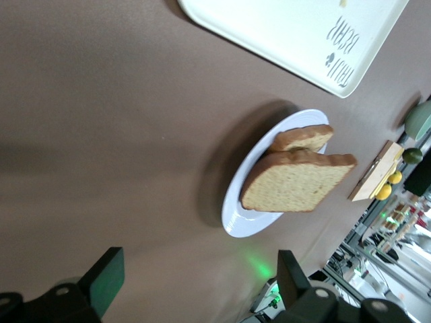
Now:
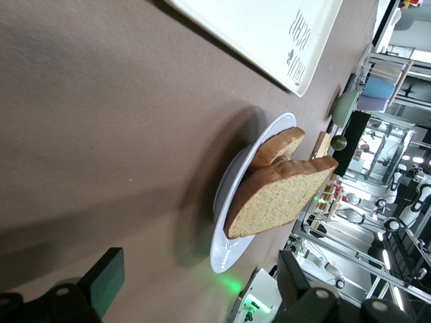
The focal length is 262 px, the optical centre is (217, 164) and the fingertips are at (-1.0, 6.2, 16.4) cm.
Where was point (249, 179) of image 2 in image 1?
[262, 159]
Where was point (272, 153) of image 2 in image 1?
[286, 141]
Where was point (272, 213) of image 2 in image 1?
[285, 195]
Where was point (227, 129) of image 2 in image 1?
[253, 116]
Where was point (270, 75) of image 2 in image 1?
[298, 74]
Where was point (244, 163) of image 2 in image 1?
[258, 144]
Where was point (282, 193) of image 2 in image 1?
[293, 178]
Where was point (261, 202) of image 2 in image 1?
[272, 181]
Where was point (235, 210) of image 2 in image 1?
[248, 183]
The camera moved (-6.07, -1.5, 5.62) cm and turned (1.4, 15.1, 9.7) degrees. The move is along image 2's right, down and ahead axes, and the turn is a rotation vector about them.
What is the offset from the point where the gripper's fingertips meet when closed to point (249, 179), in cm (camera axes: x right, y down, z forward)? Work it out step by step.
Match in image 1: (262, 159)
Lens distortion: small
Corrected for the turn = (262, 159) rotated by (-1.4, -15.1, -9.7) degrees = (192, 164)
Disparity in x = 192 - 249 = -57 px
Pixels from centre = 192 - 217 = -25 px
Depth = (focal length * move right - pixels from centre * move ahead) / disparity = (262 * (-6.07) - (-25) * 5.62) / (-57) = (-1590.34 - (-140.5)) / (-57) = -1449.84 / (-57) = 25.4 cm
Right of the camera = (x - centre x) * depth / focal length = (249 - 217) * 25.4 / 262 = 3.1 cm
Down from the camera = (y - centre y) * depth / focal length = (179 - 164) * 25.4 / 262 = 1.5 cm
From the fingertips = (right, down, depth) - fingertips = (3.1, 1.5, 25.4) - (-1.0, 6.2, 16.4) = (4.1, -4.7, 9.0) cm
Between the fingers? no
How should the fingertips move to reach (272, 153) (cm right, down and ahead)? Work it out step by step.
Match in image 1: (286, 141)
Lens distortion: small
Corrected for the turn = (286, 141) rotated by (-1.4, -15.1, -9.7) degrees = (212, 143)
Disparity in x = 212 - 272 = -60 px
Pixels from centre = 212 - 217 = -5 px
Depth = (focal length * move right - pixels from centre * move ahead) / disparity = (262 * (-6.07) - (-5) * 5.62) / (-60) = (-1590.34 - (-28.1)) / (-60) = -1562.24 / (-60) = 26.0 cm
Right of the camera = (x - centre x) * depth / focal length = (272 - 217) * 26.0 / 262 = 5.5 cm
Down from the camera = (y - centre y) * depth / focal length = (153 - 164) * 26.0 / 262 = -1.1 cm
From the fingertips = (right, down, depth) - fingertips = (5.5, -1.1, 26.0) - (-1.0, 6.2, 16.4) = (6.5, -7.3, 9.6) cm
Between the fingers? no
